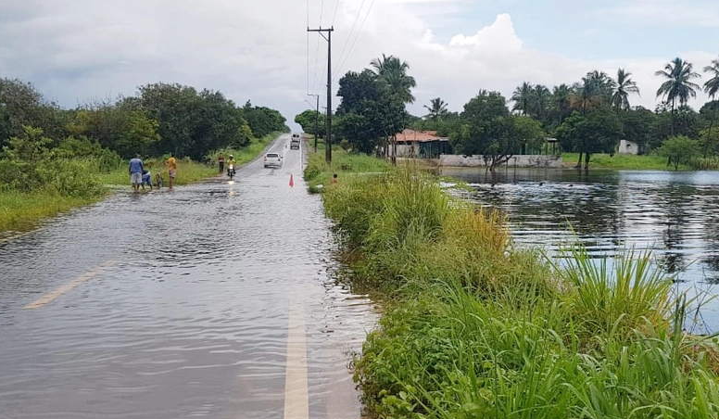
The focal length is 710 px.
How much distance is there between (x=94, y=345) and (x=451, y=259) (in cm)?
390

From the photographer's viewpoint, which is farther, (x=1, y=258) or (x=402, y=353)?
(x=1, y=258)

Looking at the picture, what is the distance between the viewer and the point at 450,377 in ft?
14.2

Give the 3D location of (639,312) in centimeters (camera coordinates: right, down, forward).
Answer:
(240, 88, 600)

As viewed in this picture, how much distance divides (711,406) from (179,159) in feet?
183

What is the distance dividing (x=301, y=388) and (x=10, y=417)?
1974mm

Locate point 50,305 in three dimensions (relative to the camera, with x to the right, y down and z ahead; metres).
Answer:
(-3.56, 1.11, 8.21)

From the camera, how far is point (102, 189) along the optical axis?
94.3ft

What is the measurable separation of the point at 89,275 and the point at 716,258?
44.9ft

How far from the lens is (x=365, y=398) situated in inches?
199

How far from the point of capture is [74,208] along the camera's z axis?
22499 mm

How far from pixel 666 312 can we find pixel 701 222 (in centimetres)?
2027

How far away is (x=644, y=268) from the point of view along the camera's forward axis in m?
6.56

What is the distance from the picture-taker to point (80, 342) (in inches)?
260

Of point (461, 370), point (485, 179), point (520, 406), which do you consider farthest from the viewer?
point (485, 179)

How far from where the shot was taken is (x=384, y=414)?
14.4ft

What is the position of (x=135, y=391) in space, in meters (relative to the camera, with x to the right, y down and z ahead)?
(-1.65, 1.35, 5.25)

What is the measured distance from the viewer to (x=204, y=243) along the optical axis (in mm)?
14097

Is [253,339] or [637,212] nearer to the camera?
[253,339]

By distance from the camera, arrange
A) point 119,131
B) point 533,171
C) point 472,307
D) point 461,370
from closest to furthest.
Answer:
point 461,370 < point 472,307 < point 119,131 < point 533,171

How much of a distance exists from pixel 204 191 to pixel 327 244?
19.3m

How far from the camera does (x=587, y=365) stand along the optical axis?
4208mm

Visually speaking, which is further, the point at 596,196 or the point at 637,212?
the point at 596,196
